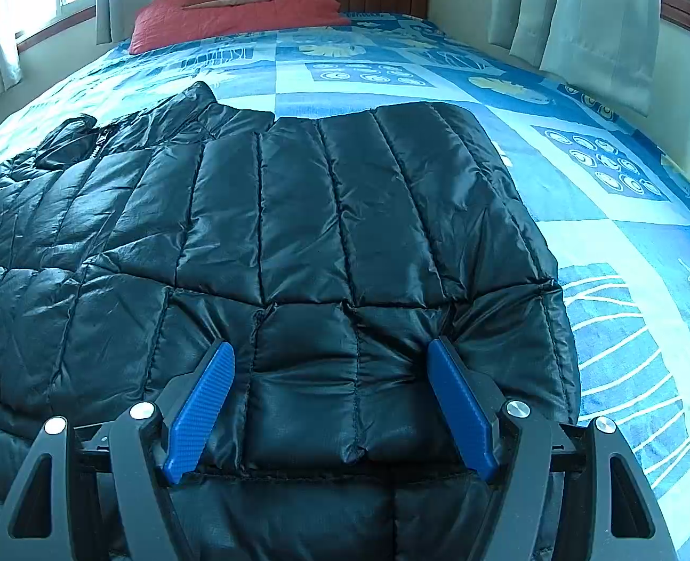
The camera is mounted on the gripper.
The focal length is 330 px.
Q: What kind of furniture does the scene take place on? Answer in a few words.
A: A bed
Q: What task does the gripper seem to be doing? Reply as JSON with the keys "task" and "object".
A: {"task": "handling or folding a garment", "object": "black quilted jacket"}
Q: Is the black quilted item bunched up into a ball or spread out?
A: It is spread out mostly flat, with some creases.
Q: Depth to the red pillow at (234, 14), please. (Unit: inches) Just the number.
A: 31.9
